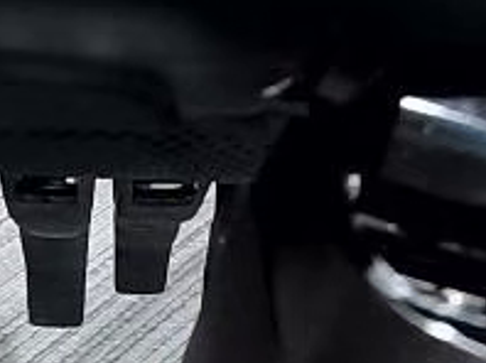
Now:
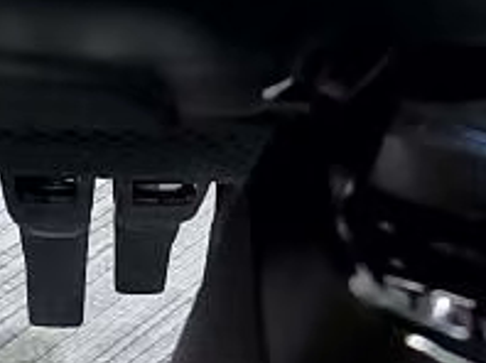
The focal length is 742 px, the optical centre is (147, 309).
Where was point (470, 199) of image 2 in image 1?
on the gripper
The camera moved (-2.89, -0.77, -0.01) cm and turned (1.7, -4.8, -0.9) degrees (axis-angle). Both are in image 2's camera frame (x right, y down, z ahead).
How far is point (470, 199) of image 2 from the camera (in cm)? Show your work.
In image 1: it moves with the camera, so can't triangulate
Depth by eye ≈ 6.7 cm
